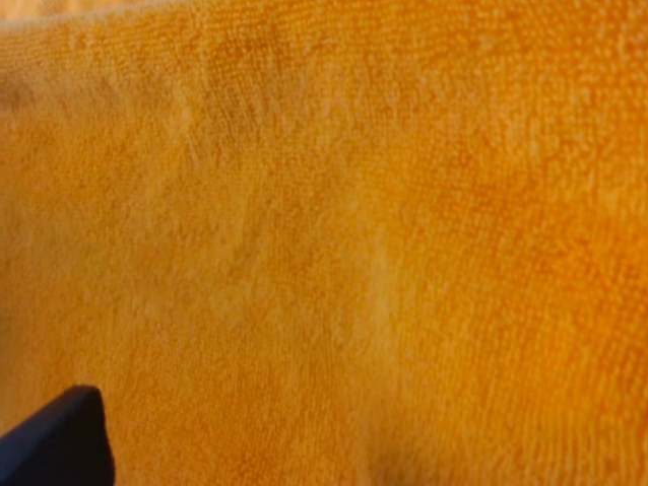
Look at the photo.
<question>How far off is the spot at (85, 263) from whoever took this picture in inches? Reply in plain English.</question>
<answer>The spot at (85, 263) is at a depth of 7.5 in.</answer>
<question>Say how far the spot at (3, 267) is from the spot at (462, 395). I need it in inches. Reply in plain English.</question>
<answer>The distance separating the spot at (3, 267) and the spot at (462, 395) is roughly 6.6 in.</answer>
<question>Estimate the real-world distance between the spot at (59, 244) and the spot at (154, 139). I need it in inches. Reply in plain English.</question>
<answer>Measured in 3D, the distance from the spot at (59, 244) to the spot at (154, 139) is 2.3 in.</answer>
<question>I'd like the distance from the camera to the spot at (154, 139). I need it in inches. Reply in plain English.</question>
<answer>From the viewpoint of this photo, the spot at (154, 139) is 6.5 in away.</answer>
<question>How far from the spot at (120, 237) is the spot at (134, 462) in inches? Reply in plain English.</question>
<answer>Straight-line distance, the spot at (134, 462) to the spot at (120, 237): 3.1 in.</answer>
<question>What is the distance between the camera and the spot at (3, 267) in inches? Reply in plain English.</question>
<answer>The spot at (3, 267) sits 8.4 in from the camera.</answer>
